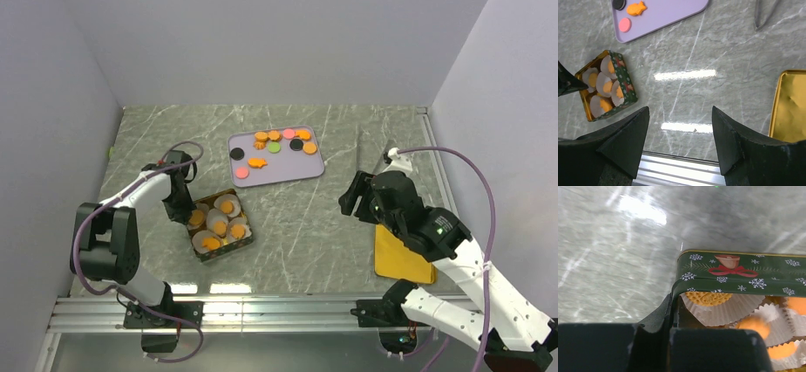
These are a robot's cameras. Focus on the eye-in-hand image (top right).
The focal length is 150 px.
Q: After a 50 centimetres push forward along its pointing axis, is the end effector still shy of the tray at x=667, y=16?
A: no
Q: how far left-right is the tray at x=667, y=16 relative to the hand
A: 47 millimetres to the left to line up with the tray at x=667, y=16.
